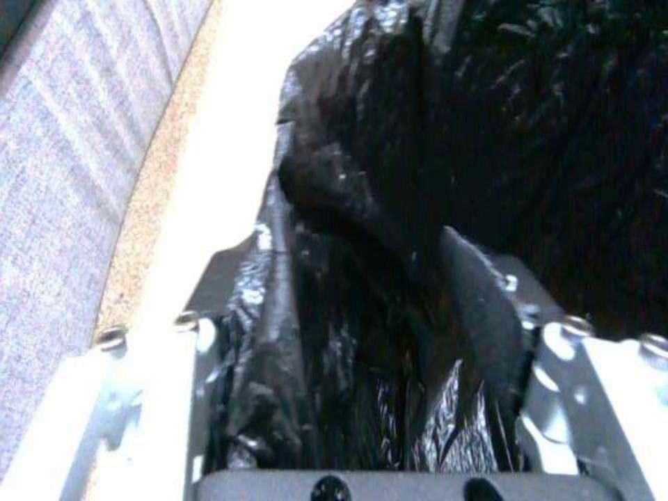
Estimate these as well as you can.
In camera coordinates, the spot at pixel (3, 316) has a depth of 28.6 centimetres.
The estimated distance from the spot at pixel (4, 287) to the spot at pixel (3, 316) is 1.9 centimetres.
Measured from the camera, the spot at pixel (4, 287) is 28.7 centimetres away.
